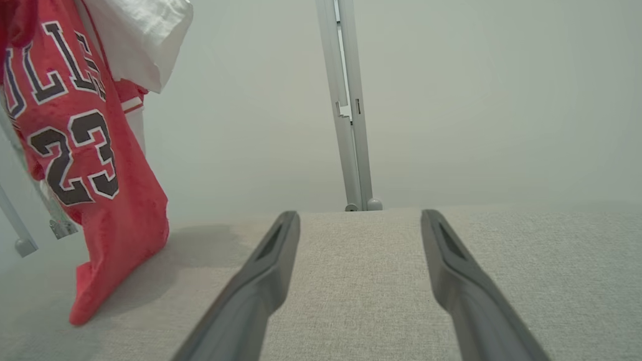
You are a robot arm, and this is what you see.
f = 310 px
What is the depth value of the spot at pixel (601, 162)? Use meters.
0.632
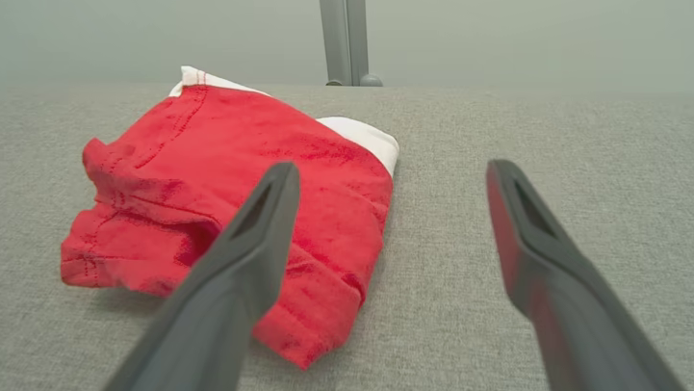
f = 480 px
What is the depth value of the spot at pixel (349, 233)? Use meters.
0.248
